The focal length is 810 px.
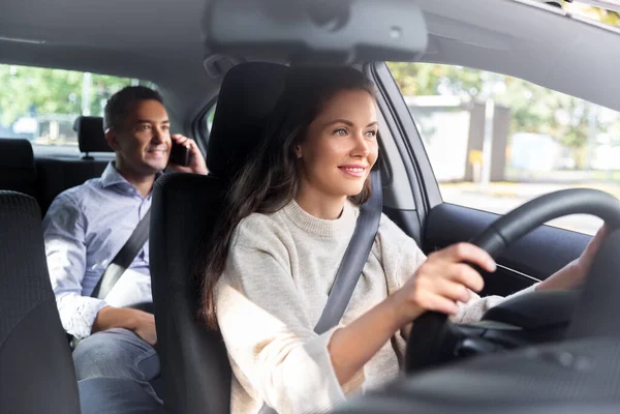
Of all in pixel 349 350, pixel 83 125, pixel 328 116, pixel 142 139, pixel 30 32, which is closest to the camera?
pixel 349 350

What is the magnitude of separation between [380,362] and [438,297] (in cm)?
21

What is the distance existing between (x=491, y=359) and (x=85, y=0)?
1.44 metres

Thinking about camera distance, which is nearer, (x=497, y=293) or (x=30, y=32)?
(x=497, y=293)

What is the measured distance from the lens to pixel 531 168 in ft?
5.49

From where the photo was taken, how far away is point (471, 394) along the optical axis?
1.92 ft

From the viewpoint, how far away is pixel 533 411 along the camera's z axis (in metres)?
0.58

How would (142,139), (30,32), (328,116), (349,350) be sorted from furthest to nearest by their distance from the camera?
(142,139)
(30,32)
(328,116)
(349,350)

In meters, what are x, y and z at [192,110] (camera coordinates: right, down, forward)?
(-0.48, -0.39, 3.32)

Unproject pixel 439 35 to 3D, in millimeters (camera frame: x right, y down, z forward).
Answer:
(218, -288, 1365)

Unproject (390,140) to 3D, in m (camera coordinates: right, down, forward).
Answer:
(0.24, -0.20, 2.42)

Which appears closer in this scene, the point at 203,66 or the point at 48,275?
the point at 48,275

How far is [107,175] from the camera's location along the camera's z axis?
2.86 meters

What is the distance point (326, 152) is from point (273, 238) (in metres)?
0.19

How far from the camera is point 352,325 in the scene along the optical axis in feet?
4.07

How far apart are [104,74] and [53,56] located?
0.23 meters

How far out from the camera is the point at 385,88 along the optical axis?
205 cm

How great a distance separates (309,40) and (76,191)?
1.46 metres

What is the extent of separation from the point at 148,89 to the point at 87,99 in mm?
402

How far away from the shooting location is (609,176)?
1.42 metres

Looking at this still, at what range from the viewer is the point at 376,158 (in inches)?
64.1

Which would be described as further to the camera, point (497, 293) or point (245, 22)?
point (245, 22)

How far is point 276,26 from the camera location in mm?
1597
